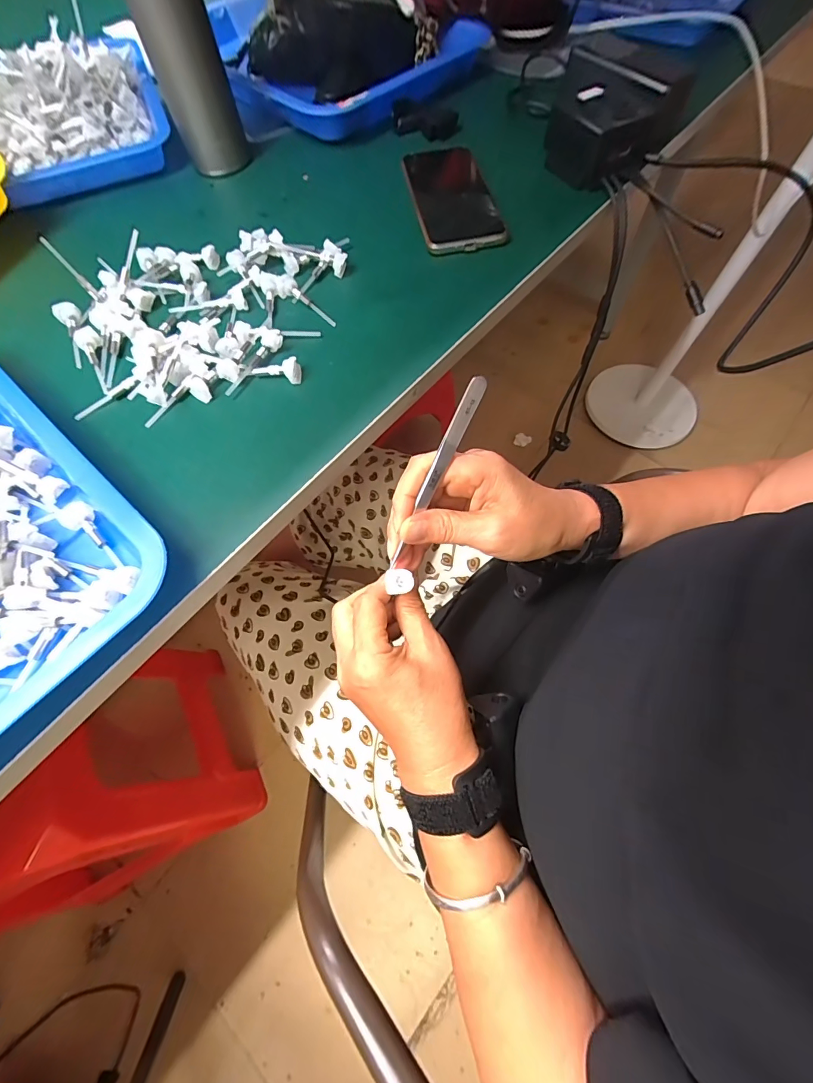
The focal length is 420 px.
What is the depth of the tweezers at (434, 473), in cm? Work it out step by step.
Opposite edges: (482, 376), (390, 567)
Real span across the line of sight ~ 12.8 cm
Span in the image = sqrt((482 - 390)**2 + (567 - 376)**2) = 212 px
Depth = focal length * real span / span in the image = 420 * 12.8 / 212 = 25.4 cm
